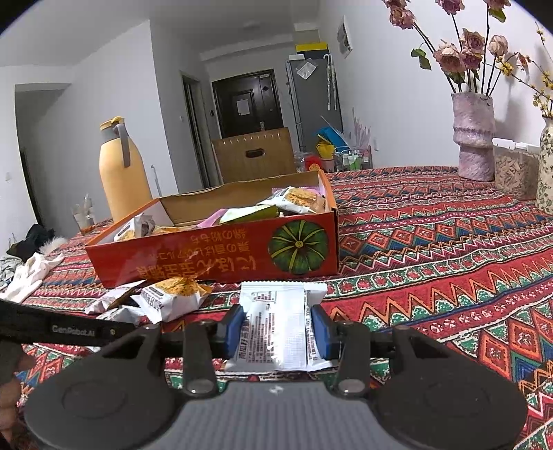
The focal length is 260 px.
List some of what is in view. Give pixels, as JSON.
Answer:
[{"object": "clear container", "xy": [512, 170]}, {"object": "white cloth", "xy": [28, 277]}]

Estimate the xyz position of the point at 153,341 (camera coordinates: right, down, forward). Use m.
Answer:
(-0.042, 0.031, 0.076)

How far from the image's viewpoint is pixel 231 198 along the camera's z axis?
1.525ft

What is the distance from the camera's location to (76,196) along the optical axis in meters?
2.730

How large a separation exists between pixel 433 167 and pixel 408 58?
0.735 metres

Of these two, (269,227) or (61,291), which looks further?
(61,291)

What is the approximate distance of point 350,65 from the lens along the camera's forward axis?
1.809 metres

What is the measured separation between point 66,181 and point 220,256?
12.711ft

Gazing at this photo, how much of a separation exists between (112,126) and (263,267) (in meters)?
0.644

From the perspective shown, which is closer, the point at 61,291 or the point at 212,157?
the point at 61,291

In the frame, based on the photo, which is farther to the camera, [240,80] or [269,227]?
[240,80]

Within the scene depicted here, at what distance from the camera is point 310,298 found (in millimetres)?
150

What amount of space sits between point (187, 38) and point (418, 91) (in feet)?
12.448

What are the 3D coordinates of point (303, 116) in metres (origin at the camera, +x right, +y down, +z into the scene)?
(0.307, -1.584, 2.765)

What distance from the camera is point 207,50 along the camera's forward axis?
348.8 centimetres

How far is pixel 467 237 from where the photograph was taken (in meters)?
0.268

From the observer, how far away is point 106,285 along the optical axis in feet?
1.006

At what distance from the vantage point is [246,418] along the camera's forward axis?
0.046 meters
